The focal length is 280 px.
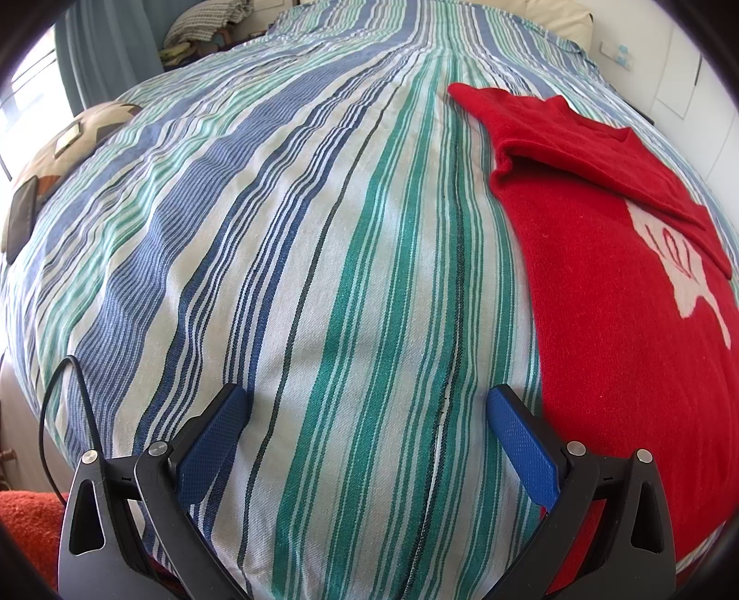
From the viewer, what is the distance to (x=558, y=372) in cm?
9.0

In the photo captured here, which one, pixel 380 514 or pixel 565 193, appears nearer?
pixel 380 514

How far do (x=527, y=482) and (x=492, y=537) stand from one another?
0.027 m

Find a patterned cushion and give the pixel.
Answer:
(69, 153)

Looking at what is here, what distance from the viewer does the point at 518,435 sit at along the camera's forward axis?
0.072m

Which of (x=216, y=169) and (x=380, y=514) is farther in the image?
(x=216, y=169)

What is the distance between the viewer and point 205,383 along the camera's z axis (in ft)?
0.306

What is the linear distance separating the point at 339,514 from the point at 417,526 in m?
0.026

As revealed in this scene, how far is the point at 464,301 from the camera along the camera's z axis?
10.7 centimetres

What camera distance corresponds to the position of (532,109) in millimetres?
206

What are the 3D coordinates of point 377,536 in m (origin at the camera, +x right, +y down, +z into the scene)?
(0.004, 0.073, 0.070)

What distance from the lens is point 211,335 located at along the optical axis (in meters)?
0.102

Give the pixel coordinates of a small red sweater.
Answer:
(614, 295)

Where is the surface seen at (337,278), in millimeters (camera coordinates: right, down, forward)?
(-11, -12, 113)

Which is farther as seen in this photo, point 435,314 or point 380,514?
point 435,314

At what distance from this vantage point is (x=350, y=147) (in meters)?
0.164

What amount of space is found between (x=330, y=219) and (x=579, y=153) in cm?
21.8

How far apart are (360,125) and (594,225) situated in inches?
6.85

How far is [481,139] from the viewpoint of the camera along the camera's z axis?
179 mm

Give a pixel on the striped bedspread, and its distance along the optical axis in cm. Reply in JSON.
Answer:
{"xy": [300, 258], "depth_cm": 11.9}
